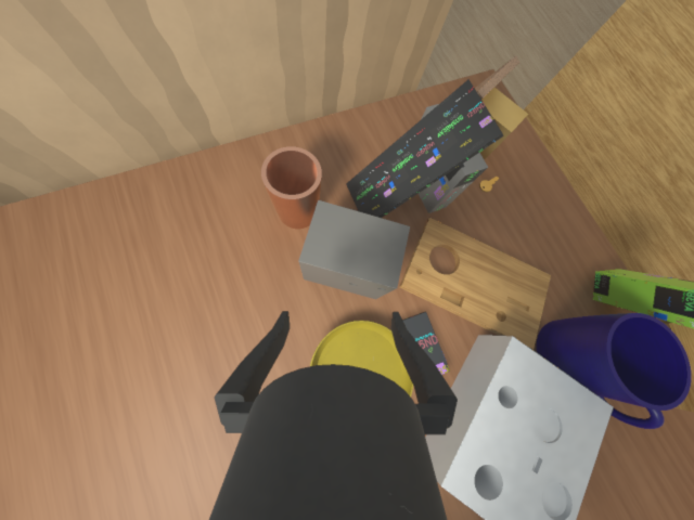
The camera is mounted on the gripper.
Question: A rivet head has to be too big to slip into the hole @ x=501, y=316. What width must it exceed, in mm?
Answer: 15

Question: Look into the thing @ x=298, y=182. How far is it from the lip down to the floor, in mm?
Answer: 90

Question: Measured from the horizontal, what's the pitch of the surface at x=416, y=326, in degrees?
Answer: 0

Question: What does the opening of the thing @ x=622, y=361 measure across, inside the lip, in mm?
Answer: 87

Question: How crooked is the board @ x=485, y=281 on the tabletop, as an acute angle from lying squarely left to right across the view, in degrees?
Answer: 25

